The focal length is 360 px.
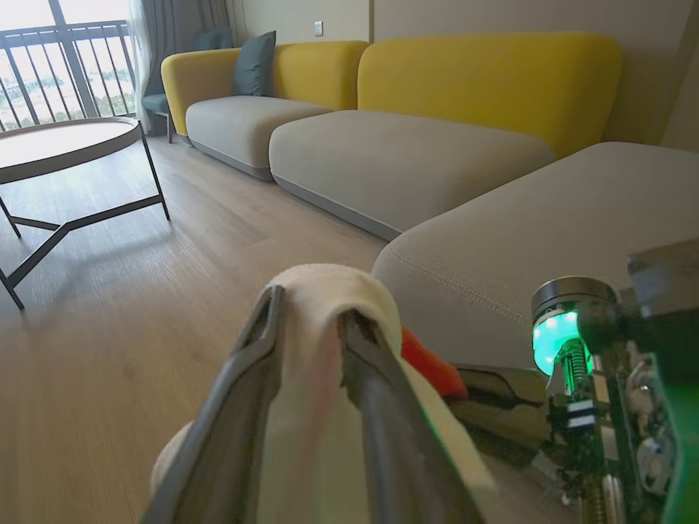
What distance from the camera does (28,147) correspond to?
3.483 ft

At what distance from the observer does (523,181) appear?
89.9cm

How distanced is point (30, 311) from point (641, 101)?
90.75 inches

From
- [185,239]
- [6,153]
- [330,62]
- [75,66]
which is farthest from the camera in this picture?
[75,66]

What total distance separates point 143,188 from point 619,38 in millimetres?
2338

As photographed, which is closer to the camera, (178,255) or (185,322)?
(185,322)

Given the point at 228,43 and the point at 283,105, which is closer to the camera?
the point at 283,105

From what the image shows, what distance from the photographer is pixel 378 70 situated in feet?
5.926

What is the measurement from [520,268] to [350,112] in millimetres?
1432

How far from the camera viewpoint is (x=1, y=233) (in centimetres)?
155.7

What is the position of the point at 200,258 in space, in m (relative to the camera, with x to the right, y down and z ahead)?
(-0.576, -0.013, 1.336)

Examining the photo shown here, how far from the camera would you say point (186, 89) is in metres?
2.489

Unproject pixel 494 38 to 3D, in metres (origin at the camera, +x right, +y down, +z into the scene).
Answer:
(0.575, -0.890, 1.411)

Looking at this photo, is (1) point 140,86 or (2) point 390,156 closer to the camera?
(2) point 390,156

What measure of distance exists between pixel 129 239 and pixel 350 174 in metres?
1.004

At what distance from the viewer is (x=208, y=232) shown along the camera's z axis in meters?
1.507

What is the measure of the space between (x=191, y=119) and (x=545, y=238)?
2.492 meters

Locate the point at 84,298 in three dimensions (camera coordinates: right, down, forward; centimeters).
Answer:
(-90.4, 12.7, 114.1)

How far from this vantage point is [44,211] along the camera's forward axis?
69.17 inches

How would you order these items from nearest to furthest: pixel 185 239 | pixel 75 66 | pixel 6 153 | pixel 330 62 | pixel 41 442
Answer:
1. pixel 41 442
2. pixel 6 153
3. pixel 185 239
4. pixel 330 62
5. pixel 75 66

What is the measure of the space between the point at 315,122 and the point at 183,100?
4.877 feet

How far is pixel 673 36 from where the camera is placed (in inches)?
47.96

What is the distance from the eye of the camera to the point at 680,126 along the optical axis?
4.893 feet
